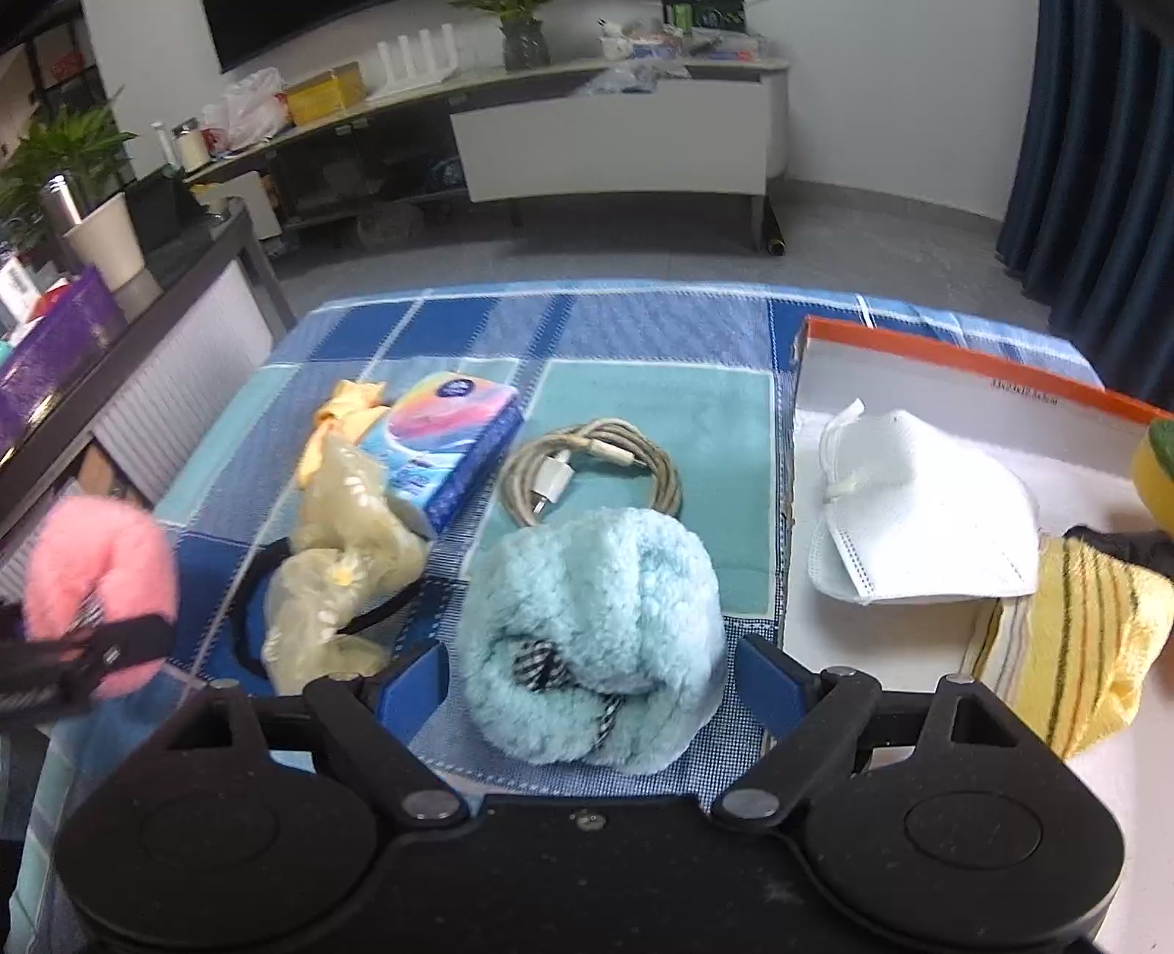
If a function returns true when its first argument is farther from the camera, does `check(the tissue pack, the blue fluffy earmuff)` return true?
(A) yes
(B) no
(A)
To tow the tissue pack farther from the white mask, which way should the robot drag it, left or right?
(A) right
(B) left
(B)
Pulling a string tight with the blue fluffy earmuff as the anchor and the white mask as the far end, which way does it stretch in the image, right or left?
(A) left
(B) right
(B)
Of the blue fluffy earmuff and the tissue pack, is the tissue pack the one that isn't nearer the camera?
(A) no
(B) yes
(B)
